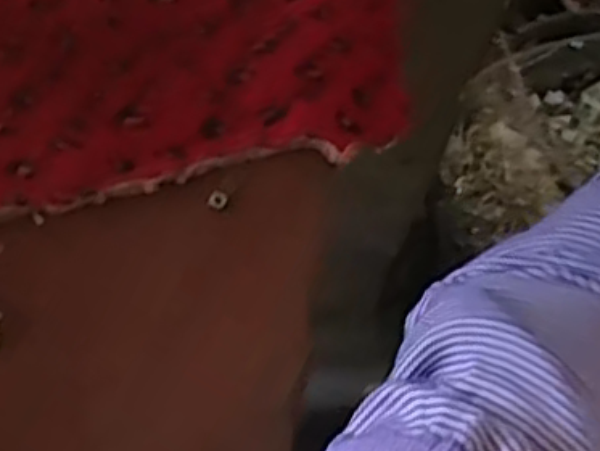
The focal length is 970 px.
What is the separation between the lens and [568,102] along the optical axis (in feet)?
3.794

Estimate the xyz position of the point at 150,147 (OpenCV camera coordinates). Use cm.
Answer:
(-6.2, -3.2, 39.9)

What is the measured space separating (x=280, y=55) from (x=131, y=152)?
79 millimetres

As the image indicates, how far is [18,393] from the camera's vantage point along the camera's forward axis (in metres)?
0.358

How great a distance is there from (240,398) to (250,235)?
6.7 cm

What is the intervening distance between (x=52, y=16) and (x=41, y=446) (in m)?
0.188

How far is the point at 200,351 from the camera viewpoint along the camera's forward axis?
375 millimetres

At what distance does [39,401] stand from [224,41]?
0.570 feet

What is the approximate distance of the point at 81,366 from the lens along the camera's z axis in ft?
1.202

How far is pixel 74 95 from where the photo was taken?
15.99 inches

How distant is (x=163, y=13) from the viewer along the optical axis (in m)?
0.430

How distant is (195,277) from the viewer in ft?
1.265

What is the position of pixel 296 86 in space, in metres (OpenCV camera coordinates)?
(-0.002, -0.059, 0.414)

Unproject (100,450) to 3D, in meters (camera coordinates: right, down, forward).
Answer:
(-0.074, 0.083, 0.354)

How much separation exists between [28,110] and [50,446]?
13.9 cm

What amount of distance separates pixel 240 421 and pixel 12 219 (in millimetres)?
121

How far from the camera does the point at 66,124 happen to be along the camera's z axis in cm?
39.6

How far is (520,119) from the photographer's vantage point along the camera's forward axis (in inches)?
42.04
